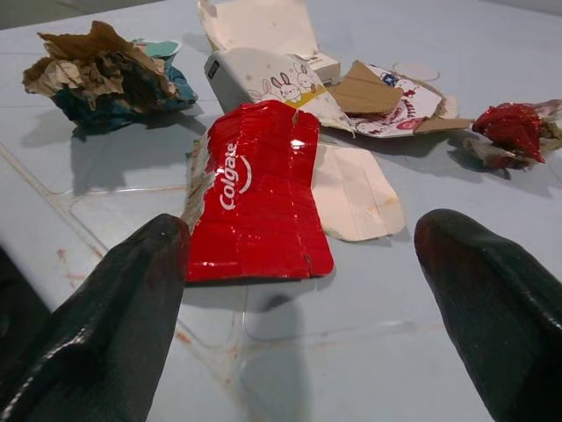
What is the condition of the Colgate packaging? The Colgate packaging is flattened and creased.
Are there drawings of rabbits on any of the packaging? Yes, on a white carton.
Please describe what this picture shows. Two dark gripper fingers frame a pale surface with grid lines, on which lie a flattened red Colgate carton, a white carton with rabbit drawings and several pieces of crumpled or torn packaging.
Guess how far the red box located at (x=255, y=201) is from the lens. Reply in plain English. Estimated at 18.8cm.
